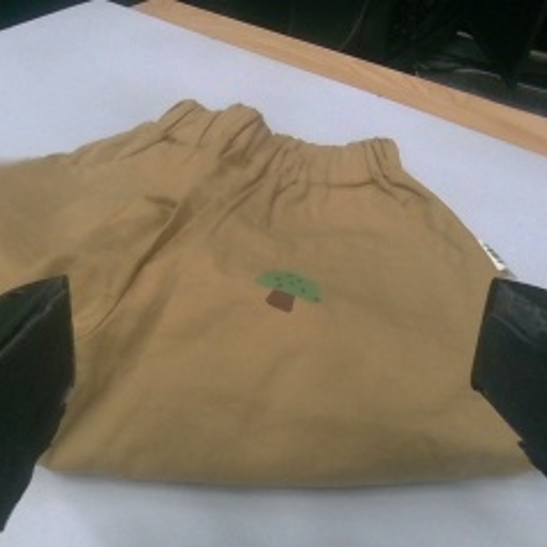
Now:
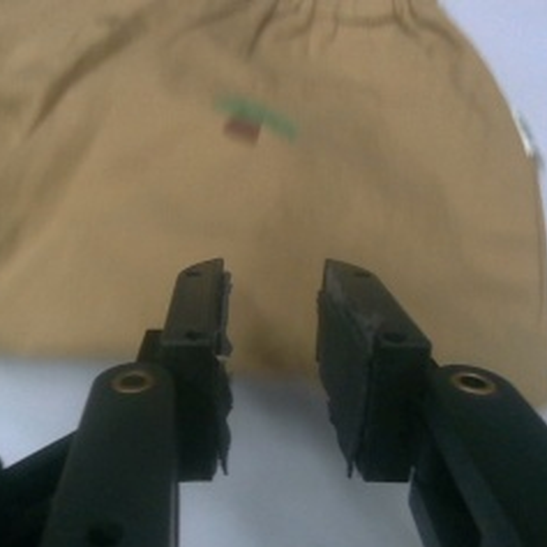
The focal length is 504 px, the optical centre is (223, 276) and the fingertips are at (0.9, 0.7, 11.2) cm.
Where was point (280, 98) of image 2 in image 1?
[300, 258]
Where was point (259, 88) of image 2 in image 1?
[283, 255]
